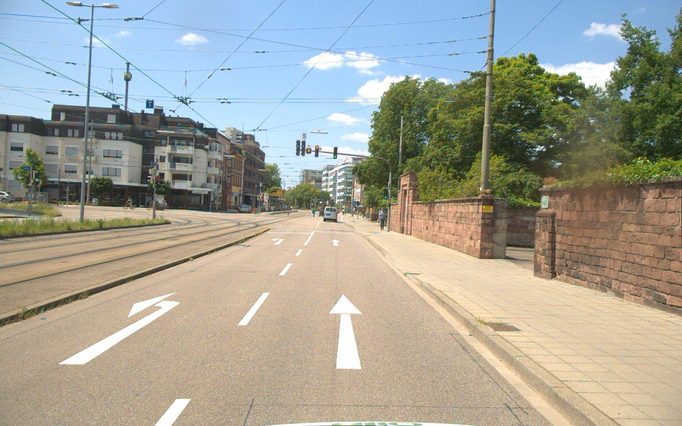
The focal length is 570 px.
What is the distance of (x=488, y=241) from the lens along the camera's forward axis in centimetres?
1871

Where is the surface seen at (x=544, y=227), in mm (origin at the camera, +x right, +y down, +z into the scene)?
(4756, 417, 13790)

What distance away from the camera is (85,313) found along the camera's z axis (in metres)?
8.26

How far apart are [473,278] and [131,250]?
36.1 feet

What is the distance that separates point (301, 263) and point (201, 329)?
895 cm

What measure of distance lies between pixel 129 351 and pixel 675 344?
19.2 ft

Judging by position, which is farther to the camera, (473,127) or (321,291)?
(473,127)

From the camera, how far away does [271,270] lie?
14.7m

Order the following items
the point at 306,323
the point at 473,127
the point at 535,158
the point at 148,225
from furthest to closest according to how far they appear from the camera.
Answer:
the point at 535,158, the point at 473,127, the point at 148,225, the point at 306,323

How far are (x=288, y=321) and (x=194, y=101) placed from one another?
716 inches

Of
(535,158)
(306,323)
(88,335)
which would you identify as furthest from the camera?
(535,158)

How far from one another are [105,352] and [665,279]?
26.5ft

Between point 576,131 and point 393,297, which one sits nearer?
point 393,297

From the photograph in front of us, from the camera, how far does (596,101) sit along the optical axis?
42.4 meters

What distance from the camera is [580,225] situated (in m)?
12.1

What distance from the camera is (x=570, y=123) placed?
1706 inches

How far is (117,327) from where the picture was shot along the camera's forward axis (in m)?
7.36

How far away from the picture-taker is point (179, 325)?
7.58 metres

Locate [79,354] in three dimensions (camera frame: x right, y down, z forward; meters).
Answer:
(-2.77, 1.43, 5.95)

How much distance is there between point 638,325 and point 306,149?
36.4 m

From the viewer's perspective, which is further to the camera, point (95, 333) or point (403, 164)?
point (403, 164)

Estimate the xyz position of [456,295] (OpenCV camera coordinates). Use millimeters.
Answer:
(1862, 1385, 9708)

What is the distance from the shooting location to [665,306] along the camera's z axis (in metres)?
8.93
